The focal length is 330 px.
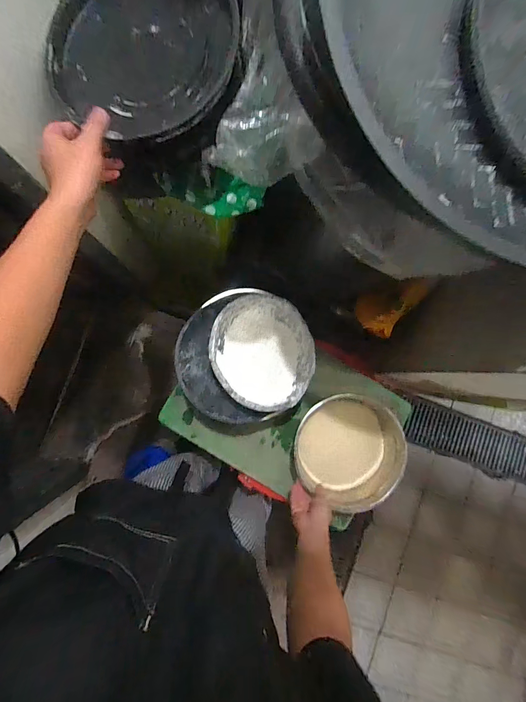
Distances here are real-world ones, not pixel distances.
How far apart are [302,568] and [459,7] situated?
74.4cm

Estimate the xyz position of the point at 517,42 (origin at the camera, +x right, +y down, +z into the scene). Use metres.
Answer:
(0.220, -0.266, 0.287)

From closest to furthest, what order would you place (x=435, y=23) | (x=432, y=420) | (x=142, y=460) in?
1. (x=435, y=23)
2. (x=142, y=460)
3. (x=432, y=420)

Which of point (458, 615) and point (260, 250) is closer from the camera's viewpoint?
point (260, 250)

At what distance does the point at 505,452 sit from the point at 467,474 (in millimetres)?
223

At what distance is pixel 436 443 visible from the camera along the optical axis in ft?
5.366

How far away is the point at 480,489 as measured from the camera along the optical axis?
161.6cm

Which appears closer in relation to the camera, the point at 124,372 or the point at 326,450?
the point at 326,450

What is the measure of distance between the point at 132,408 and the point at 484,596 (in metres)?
1.846

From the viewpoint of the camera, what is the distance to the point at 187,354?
2.480 ft

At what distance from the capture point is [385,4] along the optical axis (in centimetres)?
26.8

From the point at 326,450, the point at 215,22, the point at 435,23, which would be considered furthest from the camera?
the point at 326,450

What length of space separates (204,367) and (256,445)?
28.3 cm

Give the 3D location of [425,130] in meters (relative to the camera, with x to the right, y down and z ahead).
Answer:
(0.136, -0.184, 0.277)

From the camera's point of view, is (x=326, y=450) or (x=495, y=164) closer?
(x=495, y=164)

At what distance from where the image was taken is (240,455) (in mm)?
900

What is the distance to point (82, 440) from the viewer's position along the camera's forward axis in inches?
54.56

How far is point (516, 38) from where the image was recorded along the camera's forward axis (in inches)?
11.27

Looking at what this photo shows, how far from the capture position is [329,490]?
0.852 metres

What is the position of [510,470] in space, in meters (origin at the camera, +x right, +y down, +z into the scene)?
(1.221, 0.591, 1.636)

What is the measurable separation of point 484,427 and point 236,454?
136.8 cm

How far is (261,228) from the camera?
3.057 feet

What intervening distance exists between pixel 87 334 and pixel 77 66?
1096mm
